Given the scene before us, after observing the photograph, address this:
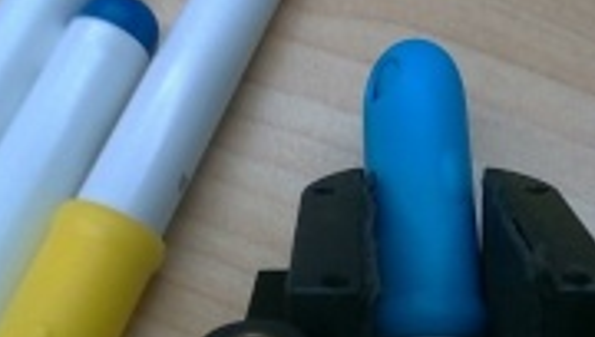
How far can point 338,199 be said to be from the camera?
0.090 m

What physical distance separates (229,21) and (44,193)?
4.2cm

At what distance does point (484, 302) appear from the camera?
0.089 meters

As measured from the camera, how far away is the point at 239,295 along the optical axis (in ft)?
0.392

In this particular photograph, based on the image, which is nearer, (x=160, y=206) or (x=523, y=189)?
(x=523, y=189)

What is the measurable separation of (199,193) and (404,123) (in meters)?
0.044

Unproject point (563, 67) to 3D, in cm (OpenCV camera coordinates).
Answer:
(5.1, -1.9, 13.4)

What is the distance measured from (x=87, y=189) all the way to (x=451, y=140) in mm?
55

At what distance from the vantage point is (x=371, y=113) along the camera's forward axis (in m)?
0.107

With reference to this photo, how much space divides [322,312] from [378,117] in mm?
41

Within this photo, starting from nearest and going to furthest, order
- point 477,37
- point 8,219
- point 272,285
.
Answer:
point 272,285, point 8,219, point 477,37

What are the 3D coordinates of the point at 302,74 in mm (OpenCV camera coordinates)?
(1, -18, 137)

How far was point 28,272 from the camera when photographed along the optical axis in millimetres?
108

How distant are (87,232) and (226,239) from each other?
25mm

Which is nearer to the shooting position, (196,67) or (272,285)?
(272,285)

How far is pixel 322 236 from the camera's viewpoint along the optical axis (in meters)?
0.082

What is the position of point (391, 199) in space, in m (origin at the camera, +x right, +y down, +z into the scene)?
(0.013, 0.004, 0.095)

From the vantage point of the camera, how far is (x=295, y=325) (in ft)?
0.235

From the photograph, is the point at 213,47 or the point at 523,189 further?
the point at 213,47

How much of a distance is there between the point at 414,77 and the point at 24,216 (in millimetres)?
62

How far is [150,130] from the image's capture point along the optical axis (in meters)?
0.117

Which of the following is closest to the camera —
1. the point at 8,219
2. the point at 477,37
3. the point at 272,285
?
the point at 272,285

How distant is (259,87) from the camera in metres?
0.137
